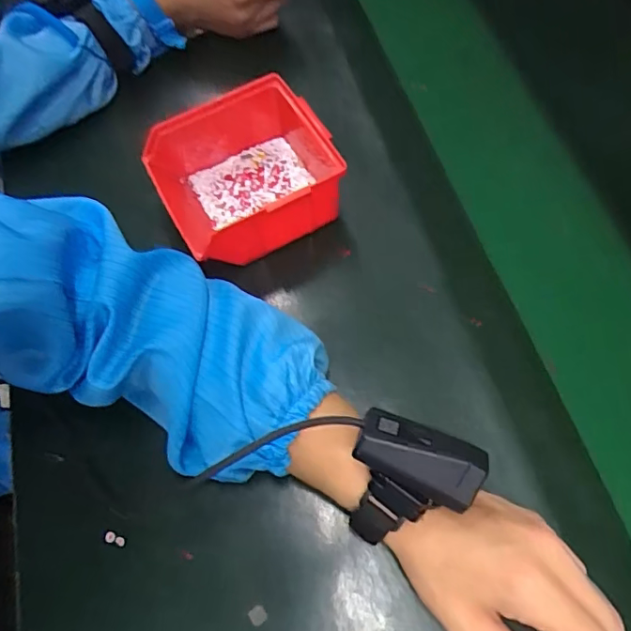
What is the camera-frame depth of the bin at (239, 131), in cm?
43.8
